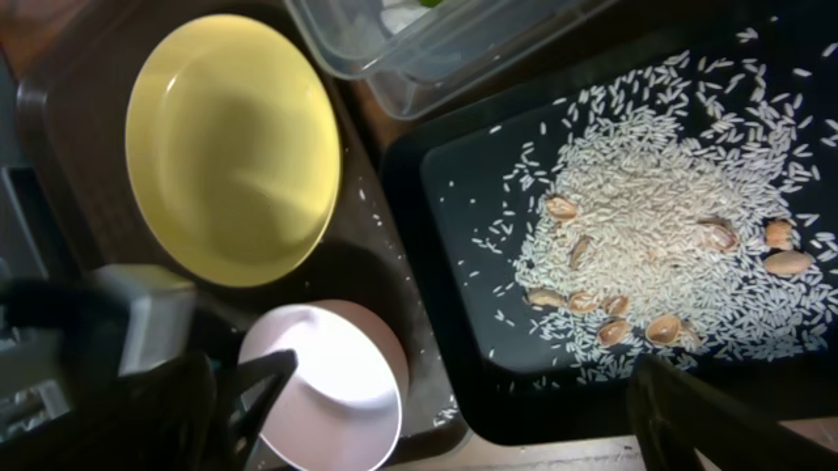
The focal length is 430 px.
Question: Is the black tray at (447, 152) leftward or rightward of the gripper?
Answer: For the black tray at (447, 152), it's right.

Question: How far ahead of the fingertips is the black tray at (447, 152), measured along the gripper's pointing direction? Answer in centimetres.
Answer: Estimated 18.5 cm.

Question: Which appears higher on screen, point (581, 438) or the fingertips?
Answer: The fingertips are higher in the camera image.

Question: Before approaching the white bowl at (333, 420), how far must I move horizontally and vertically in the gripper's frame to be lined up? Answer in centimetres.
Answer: Move 6.1 cm left and 18.0 cm down.

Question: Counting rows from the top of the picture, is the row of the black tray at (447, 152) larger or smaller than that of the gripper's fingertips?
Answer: The row number is smaller for the black tray at (447, 152).

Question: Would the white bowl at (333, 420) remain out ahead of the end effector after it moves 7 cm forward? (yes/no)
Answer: yes

